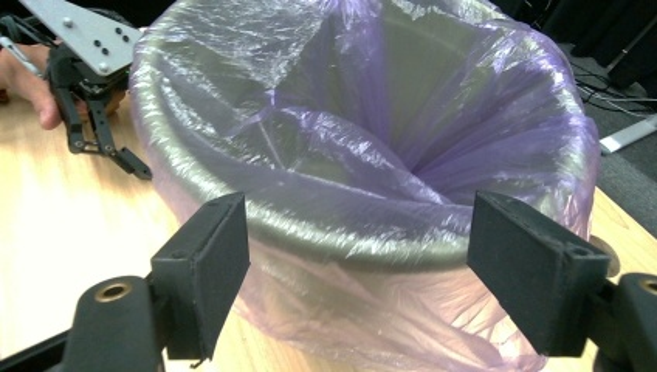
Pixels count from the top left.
Let me know the depth of point x=347, y=96. In cm, please. Round it. Reply in plain English. 23 cm.
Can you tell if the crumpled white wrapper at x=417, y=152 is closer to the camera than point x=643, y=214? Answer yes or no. I can't tell, because I don't see any crumpled white wrapper.
Does this frame include the purple liner? Answer yes or no. Yes
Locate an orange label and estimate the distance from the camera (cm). I don't see the orange label anywhere in the frame.
